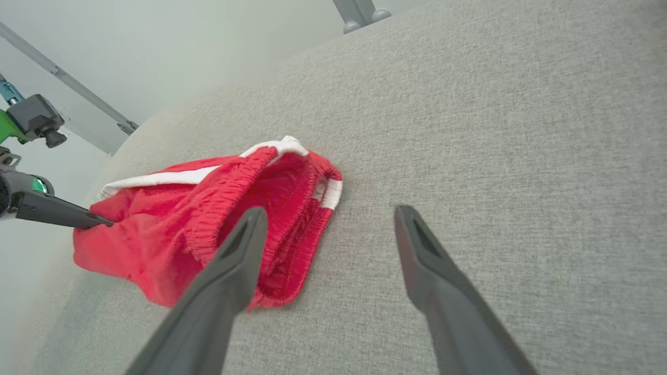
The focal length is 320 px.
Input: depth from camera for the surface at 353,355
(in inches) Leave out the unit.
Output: 6.5
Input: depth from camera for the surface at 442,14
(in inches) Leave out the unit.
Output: 11.8
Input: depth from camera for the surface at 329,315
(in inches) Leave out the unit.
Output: 7.1
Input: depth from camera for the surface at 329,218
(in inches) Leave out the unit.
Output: 8.4
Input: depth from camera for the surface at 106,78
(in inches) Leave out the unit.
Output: 40.2
